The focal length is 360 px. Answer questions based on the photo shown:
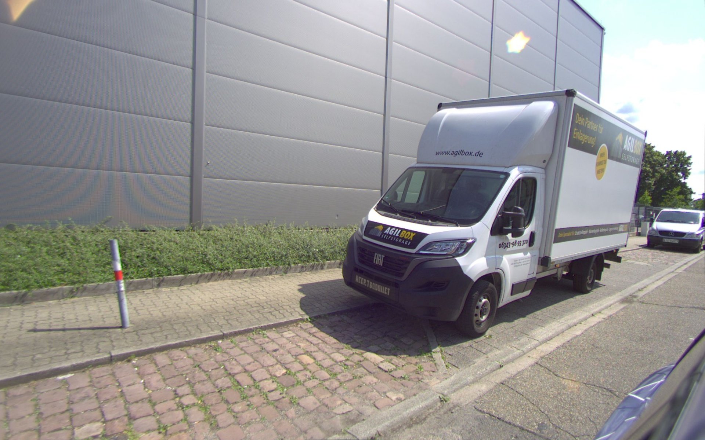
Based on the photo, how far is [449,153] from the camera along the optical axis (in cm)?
543

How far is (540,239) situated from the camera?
5.13m

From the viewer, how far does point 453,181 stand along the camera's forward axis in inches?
250

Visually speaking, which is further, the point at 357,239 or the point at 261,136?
the point at 261,136

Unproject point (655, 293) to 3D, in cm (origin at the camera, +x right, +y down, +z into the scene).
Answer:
(619, 151, 733)

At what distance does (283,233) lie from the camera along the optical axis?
25.9 feet

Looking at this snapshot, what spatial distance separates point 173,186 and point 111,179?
3.30 feet

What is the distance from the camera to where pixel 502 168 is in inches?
188

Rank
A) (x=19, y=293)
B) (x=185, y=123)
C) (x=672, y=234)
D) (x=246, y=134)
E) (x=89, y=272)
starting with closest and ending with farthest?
(x=19, y=293) < (x=89, y=272) < (x=185, y=123) < (x=246, y=134) < (x=672, y=234)

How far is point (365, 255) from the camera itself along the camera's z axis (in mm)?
4895

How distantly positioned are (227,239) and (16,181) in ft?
10.6

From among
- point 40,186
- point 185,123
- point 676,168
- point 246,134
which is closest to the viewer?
point 40,186

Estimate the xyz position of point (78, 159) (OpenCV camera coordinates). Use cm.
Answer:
(-445, -89, 603)

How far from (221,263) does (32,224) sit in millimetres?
2918

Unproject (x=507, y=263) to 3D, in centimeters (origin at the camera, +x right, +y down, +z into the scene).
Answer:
(198, 57, 453)

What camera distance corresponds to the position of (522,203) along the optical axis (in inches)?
204

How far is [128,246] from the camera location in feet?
18.5

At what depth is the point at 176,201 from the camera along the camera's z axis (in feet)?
22.9

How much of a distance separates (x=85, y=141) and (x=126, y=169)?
2.36ft

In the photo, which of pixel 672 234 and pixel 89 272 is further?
pixel 672 234

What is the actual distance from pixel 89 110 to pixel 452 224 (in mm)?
6084

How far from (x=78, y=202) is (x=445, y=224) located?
19.3ft

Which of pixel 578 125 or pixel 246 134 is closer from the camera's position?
pixel 578 125
